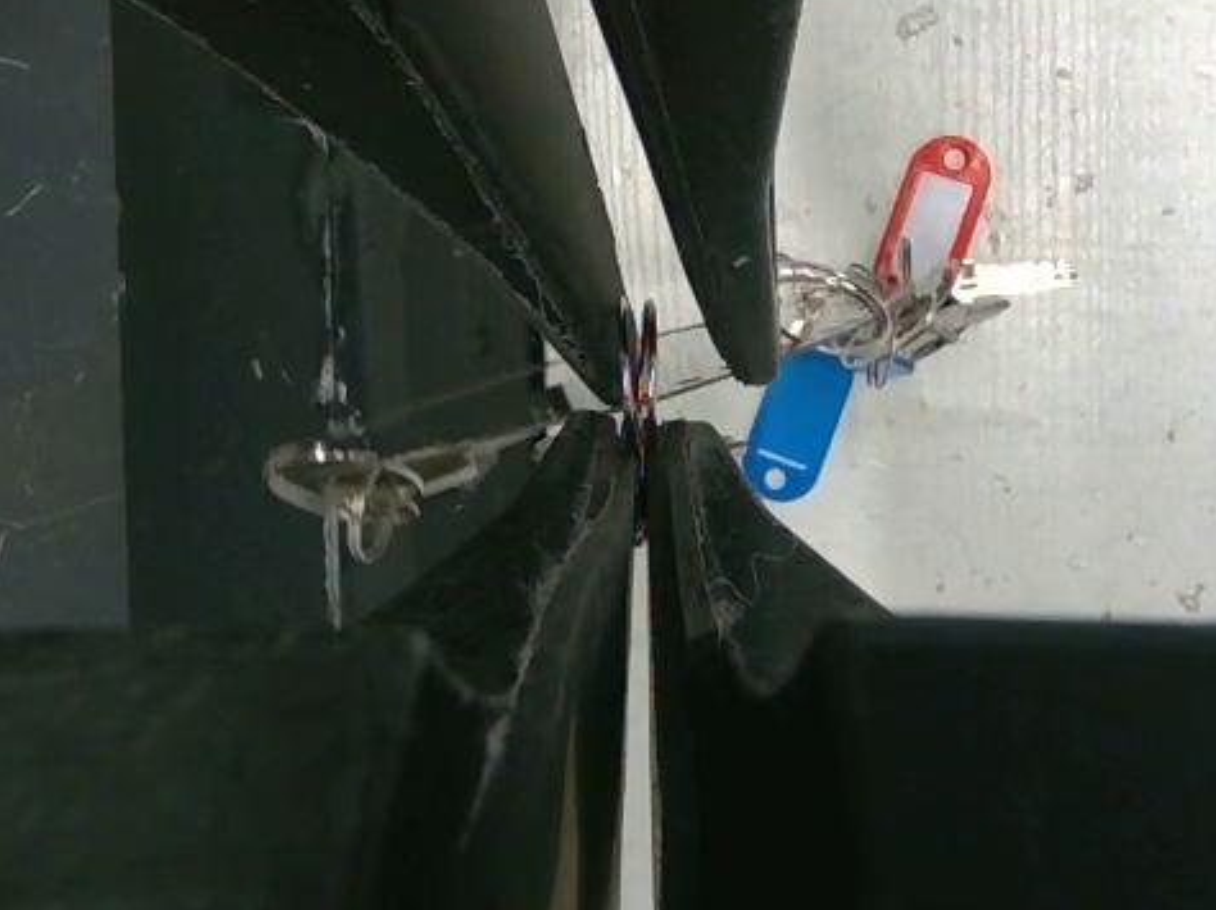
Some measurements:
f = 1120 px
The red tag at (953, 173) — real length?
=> about 4.1 centimetres
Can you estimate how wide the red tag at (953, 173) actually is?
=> about 2.2 centimetres
